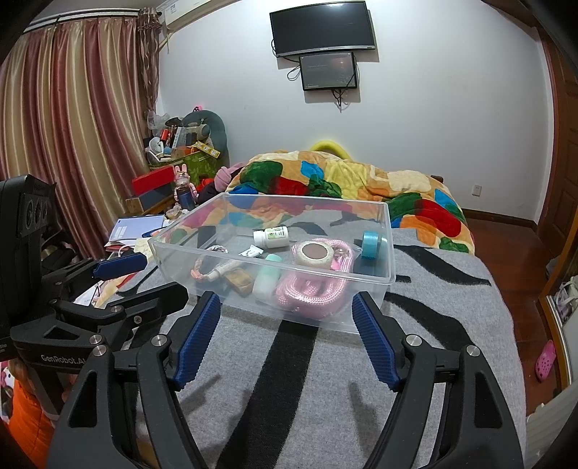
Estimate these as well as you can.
[request] Give the pixel coordinates of a mint tube.
[reply] column 266, row 280
[request] What's the camera depth reading for pixel column 453, row 141, in inches?
[reply] That's 47.3 inches.
[request] Where in the image do you see a blue tape roll, and how far from the camera (in inches)?
[reply] column 372, row 244, 10.3 inches
[request] Locate a white tape roll with one point.
[reply] column 313, row 253
[request] Checking: how far is pixel column 149, row 152 from pixel column 211, row 135, in inches?
[reply] Around 24.4 inches, point to point.
